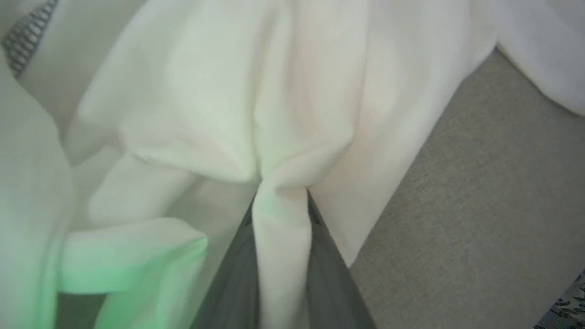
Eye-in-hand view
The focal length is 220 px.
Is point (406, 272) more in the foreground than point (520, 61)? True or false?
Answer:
True
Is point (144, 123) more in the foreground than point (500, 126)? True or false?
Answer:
True
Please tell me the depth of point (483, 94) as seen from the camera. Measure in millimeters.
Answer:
Approximately 126 mm
